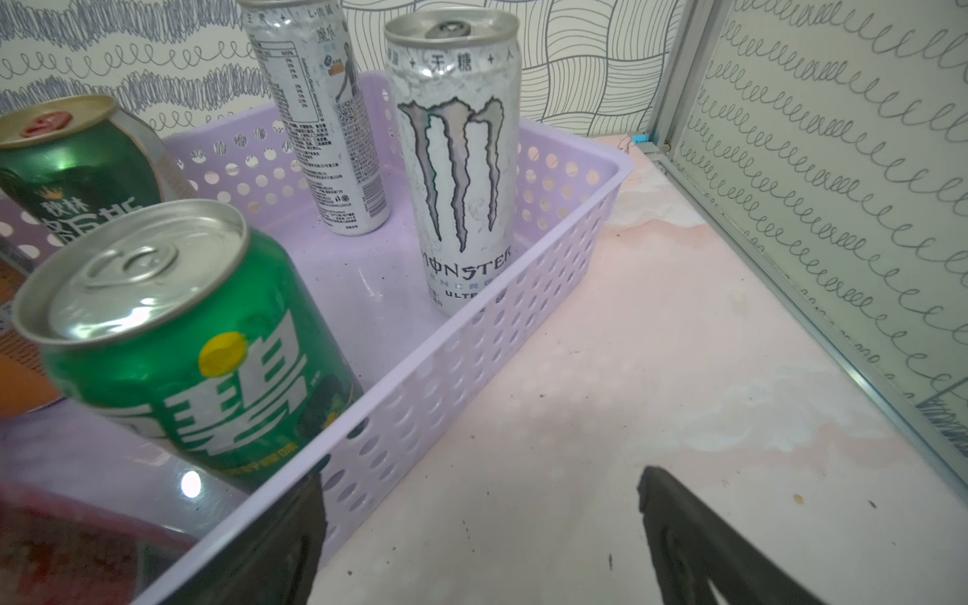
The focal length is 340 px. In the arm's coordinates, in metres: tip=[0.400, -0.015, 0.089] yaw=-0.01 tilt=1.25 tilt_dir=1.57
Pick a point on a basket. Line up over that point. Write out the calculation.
Basket: at (425, 358)
Where the gripper would land: (484, 550)
Error right in the picture ≈ -0.019 m
Error up in the picture ≈ 0.037 m
Picture right, in the arm's axes = (cos(yaw), sin(yaw)) = (cos(-0.01), sin(-0.01)) = (1.000, -0.010)
Picture up, in the arm's axes = (-sin(yaw), cos(yaw)) = (0.010, 1.000)
Move = error right * picture right + error up * picture up = -0.019 * (1.000, -0.010) + 0.037 * (0.010, 1.000) = (-0.019, 0.037) m
New position = tip + move = (0.400, -0.015) + (-0.019, 0.037) = (0.381, 0.022) m
Distance to move = sqrt((-0.019)^2 + 0.037^2) = 0.042 m
Already lined up (within 0.02 m)? 0.042 >= 0.02, so no
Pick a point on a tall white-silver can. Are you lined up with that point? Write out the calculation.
Tall white-silver can: at (451, 49)
Where the gripper would land: (484, 550)
Error right in the picture ≈ -0.009 m
Error up in the picture ≈ 0.111 m
Picture right, in the arm's axes = (cos(yaw), sin(yaw)) = (cos(-0.01), sin(-0.01)) = (1.000, -0.010)
Picture up, in the arm's axes = (-sin(yaw), cos(yaw)) = (0.010, 1.000)
Move = error right * picture right + error up * picture up = -0.009 * (1.000, -0.010) + 0.111 * (0.010, 1.000) = (-0.008, 0.111) m
New position = tip + move = (0.400, -0.015) + (-0.008, 0.111) = (0.392, 0.096) m
Distance to move = sqrt((-0.008)^2 + 0.111^2) = 0.111 m
Lined up (within 0.02 m)? 0.111 >= 0.02, so no
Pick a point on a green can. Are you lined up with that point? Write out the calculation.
Green can: at (169, 316)
Where the gripper would land: (484, 550)
Error right in the picture ≈ -0.078 m
Error up in the picture ≈ 0.025 m
Picture right, in the arm's axes = (cos(yaw), sin(yaw)) = (cos(-0.01), sin(-0.01)) = (1.000, -0.010)
Picture up, in the arm's axes = (-sin(yaw), cos(yaw)) = (0.010, 1.000)
Move = error right * picture right + error up * picture up = -0.078 * (1.000, -0.010) + 0.025 * (0.010, 1.000) = (-0.078, 0.026) m
New position = tip + move = (0.400, -0.015) + (-0.078, 0.026) = (0.322, 0.011) m
Distance to move = sqrt((-0.078)^2 + 0.026^2) = 0.082 m
Lined up (within 0.02 m)? 0.082 >= 0.02, so no
